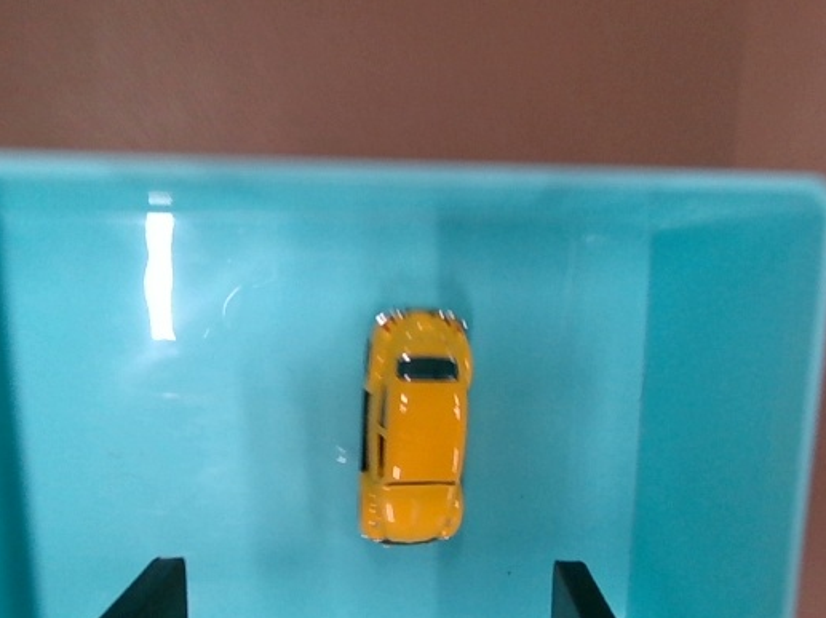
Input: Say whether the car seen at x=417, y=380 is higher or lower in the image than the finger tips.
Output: higher
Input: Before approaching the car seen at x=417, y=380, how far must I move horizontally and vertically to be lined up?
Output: right by 0.5 inches, up by 1.5 inches
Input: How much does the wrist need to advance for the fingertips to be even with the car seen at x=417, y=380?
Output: about 3.2 inches
